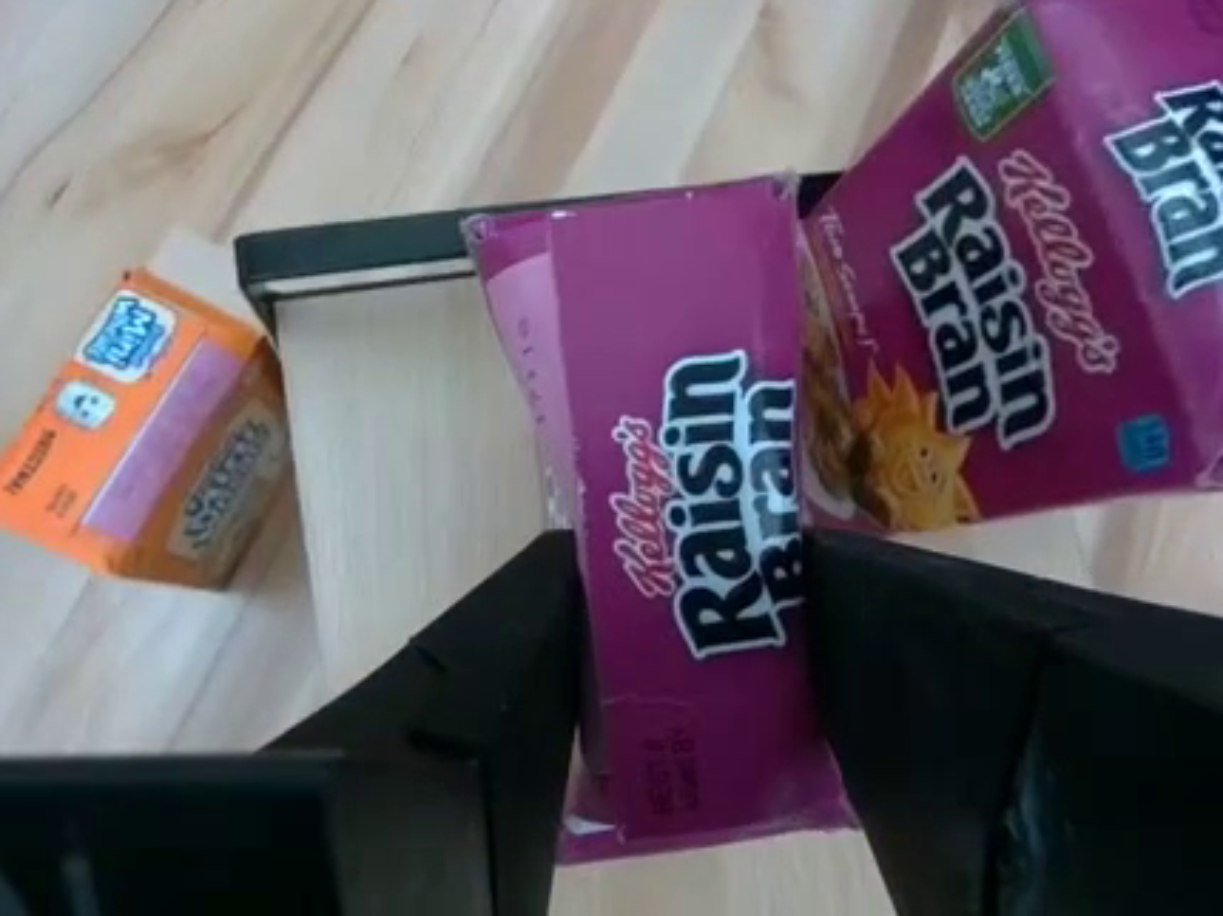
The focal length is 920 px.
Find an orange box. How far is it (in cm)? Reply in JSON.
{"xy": [132, 479], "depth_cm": 22.9}
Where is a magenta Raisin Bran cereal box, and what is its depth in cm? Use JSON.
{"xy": [1113, 322], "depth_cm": 12.9}
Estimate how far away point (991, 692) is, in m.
0.063
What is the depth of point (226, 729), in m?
0.332
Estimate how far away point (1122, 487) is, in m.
0.133
